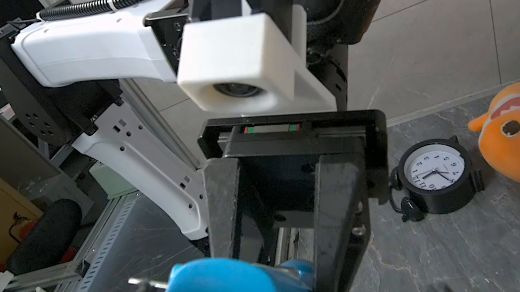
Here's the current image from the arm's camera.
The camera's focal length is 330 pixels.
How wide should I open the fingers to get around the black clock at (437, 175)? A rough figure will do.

100 millimeters

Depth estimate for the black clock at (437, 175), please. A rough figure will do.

488 millimeters

